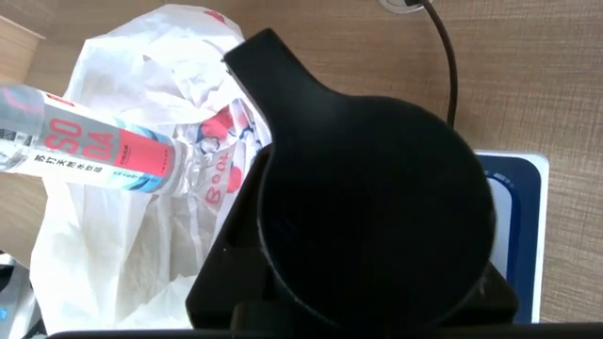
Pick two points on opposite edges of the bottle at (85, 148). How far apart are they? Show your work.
Real size ≈ 5.3 cm
Opposite edges: (80, 183), (91, 111)
Size in the image = √((91 - 80)² + (183 - 111)²) = 73 px
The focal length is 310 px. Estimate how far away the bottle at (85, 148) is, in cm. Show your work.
Depth = focal length × real size / size in the image = 310 × 5.3 / 73 = 22.5 cm
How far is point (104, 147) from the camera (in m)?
0.220
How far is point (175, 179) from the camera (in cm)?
29.4
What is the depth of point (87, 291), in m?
0.294
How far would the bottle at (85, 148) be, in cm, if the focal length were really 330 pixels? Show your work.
Depth = focal length × real size / size in the image = 330 × 5.3 / 73 = 24.0 cm
